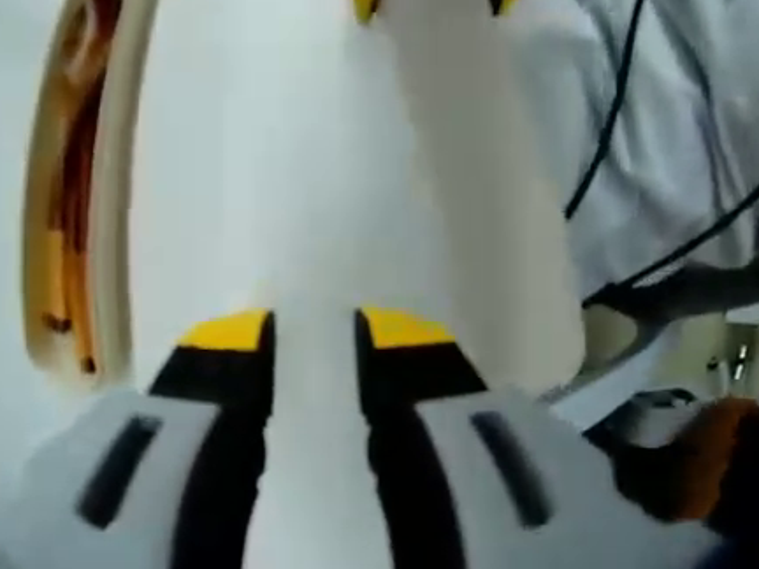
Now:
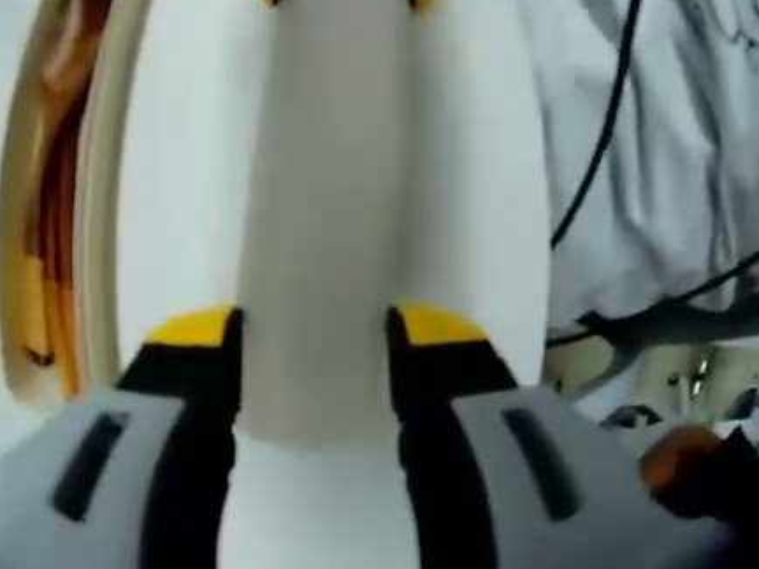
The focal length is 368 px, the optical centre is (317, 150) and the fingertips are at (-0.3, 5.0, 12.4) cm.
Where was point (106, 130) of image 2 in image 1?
[118, 123]
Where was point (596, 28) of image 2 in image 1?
out of view
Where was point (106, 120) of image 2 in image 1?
[118, 114]
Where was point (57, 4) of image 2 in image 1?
[74, 15]
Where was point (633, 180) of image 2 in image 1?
[619, 128]
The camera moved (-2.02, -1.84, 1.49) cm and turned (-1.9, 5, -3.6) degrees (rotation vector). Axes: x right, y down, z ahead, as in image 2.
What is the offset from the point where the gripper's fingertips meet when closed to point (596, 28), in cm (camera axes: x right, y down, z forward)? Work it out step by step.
Same point in image 1: out of view, so can't triangulate
Depth ≈ 15.0 cm
Right of the camera ≈ 15.3 cm
Down from the camera ≈ -6.6 cm
Offset = (right, down, depth) − fingertips = (15.3, -6.6, 15.0) − (-0.3, 5.0, 12.4) = (15.6, -11.6, 2.6) cm
Would closing now pinch that exact spot? no
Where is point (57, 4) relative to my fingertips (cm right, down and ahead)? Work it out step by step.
Same point in image 1: (74, 15)
Lens distortion: too large to triangulate
Depth ≈ 13.1 cm
Right of the camera ≈ -12.2 cm
Down from the camera ≈ -6.9 cm
Offset = (right, down, depth) − fingertips = (-12.2, -6.9, 13.1) − (-0.3, 5.0, 12.4) = (-11.9, -11.9, 0.7) cm
Would closing now pinch that exact spot? no
